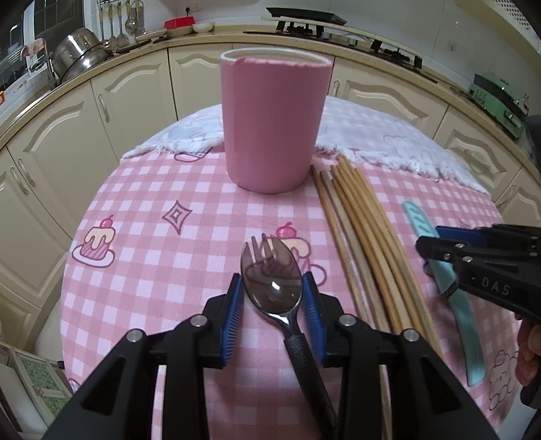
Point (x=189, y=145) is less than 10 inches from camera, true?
Yes
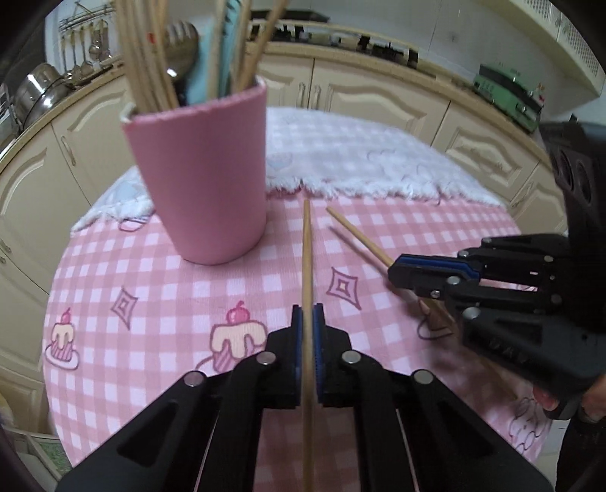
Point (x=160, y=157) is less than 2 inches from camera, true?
No
